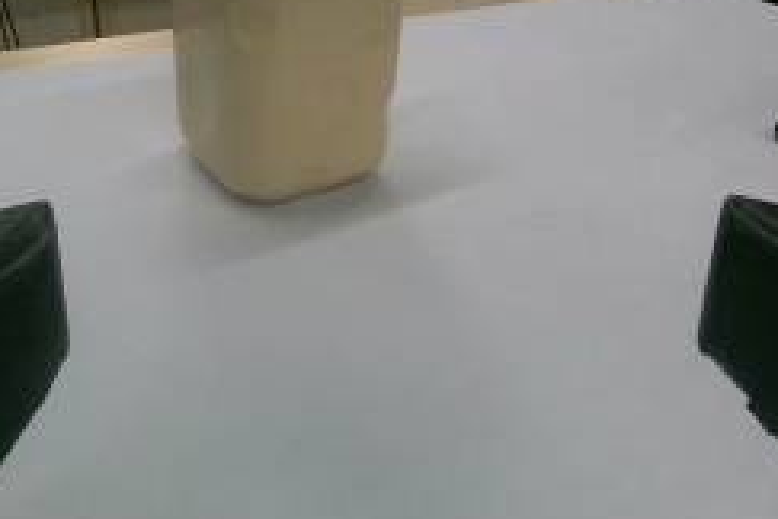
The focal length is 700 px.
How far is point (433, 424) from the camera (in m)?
0.208
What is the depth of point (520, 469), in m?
0.197
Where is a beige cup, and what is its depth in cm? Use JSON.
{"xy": [286, 11], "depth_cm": 25.5}
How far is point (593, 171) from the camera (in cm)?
34.8
